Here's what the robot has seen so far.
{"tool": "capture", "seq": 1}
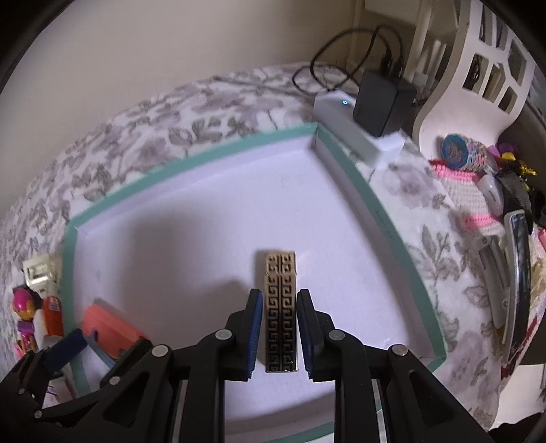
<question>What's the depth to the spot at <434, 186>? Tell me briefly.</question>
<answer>The depth is 7.4 inches.</answer>
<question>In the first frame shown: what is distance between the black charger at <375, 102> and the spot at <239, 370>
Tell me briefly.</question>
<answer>Just about 8.5 inches.</answer>
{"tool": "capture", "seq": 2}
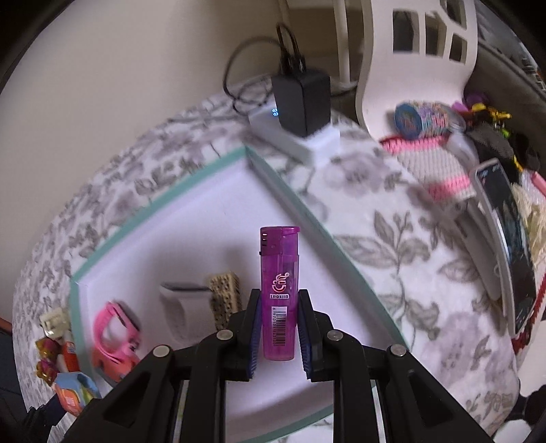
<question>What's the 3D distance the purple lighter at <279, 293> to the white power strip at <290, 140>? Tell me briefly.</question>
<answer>Around 6.3 inches.</answer>
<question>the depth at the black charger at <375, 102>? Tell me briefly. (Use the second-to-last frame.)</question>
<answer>5.7 inches, roughly.</answer>
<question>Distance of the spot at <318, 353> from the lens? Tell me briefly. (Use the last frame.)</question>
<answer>Roughly 2.8 inches from the viewpoint.</answer>
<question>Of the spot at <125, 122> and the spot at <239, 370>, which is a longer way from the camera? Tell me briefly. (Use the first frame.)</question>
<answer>The spot at <125, 122> is farther.</answer>
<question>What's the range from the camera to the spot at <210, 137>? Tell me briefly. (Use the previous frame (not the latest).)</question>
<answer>8.6 inches from the camera.</answer>
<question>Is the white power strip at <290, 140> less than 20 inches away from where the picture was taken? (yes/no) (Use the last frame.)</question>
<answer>yes</answer>
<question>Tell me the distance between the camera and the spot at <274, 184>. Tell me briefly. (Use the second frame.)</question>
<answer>Somewhere near 7.5 inches.</answer>
